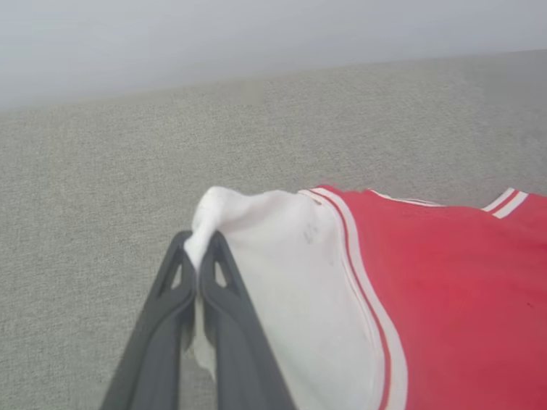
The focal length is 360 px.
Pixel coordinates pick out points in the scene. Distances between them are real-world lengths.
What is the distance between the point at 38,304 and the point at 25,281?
23 millimetres

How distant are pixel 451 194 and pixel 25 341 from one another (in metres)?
0.350

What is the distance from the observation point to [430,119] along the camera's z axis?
397 mm

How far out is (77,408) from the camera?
0.628ft

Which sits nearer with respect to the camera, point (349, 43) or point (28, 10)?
point (28, 10)

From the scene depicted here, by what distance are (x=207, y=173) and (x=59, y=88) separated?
388 millimetres

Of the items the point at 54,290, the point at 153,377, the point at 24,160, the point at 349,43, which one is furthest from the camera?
the point at 349,43

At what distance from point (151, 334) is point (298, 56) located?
628mm

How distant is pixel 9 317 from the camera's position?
0.704 feet

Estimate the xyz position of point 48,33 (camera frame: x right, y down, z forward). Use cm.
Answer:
(-31.8, -24.6, 46.1)

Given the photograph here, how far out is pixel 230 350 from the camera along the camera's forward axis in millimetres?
68

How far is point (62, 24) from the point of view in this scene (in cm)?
46.1

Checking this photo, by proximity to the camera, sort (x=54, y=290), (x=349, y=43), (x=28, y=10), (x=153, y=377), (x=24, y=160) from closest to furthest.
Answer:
(x=153, y=377), (x=54, y=290), (x=24, y=160), (x=28, y=10), (x=349, y=43)

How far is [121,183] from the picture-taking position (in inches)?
11.67

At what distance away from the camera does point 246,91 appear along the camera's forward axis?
41.3cm

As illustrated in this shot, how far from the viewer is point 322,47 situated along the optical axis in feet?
2.062

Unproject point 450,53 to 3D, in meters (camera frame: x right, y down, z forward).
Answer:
(0.332, -0.287, 0.727)

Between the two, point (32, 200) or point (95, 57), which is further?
point (95, 57)

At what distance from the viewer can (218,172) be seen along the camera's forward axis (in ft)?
1.031

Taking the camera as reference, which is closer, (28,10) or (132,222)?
(132,222)

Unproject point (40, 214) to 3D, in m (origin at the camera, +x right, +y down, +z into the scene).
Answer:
(-0.193, 0.007, 0.268)

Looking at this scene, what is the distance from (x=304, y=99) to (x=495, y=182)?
0.200m

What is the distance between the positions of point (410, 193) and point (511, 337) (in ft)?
0.424
